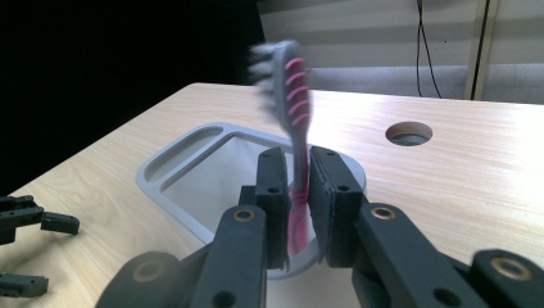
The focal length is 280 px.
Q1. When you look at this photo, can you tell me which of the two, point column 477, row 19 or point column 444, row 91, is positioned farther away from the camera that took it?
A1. point column 444, row 91

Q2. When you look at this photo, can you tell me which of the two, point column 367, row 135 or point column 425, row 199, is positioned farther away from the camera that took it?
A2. point column 367, row 135

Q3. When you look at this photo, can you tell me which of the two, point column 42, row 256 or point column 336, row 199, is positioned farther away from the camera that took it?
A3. point column 42, row 256

